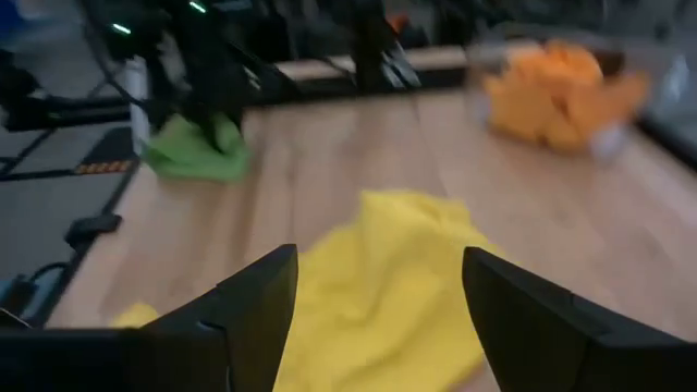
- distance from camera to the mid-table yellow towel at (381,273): 290 millimeters
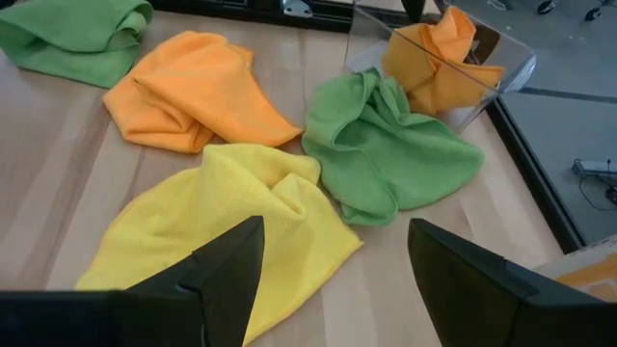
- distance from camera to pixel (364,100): 368 millimeters
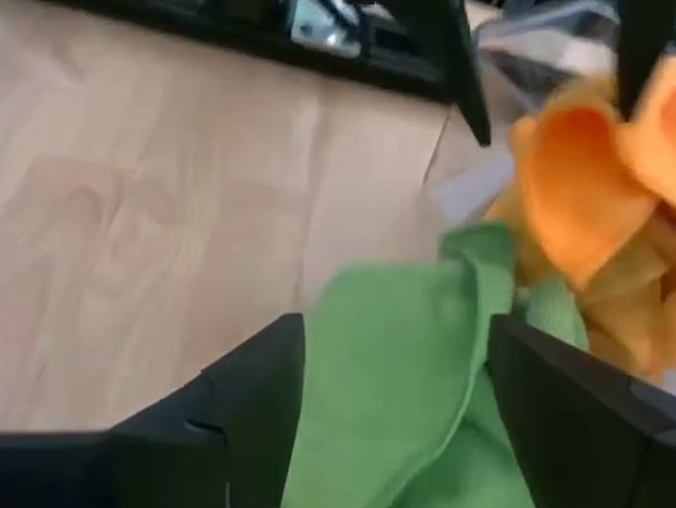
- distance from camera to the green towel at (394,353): 177 millimeters
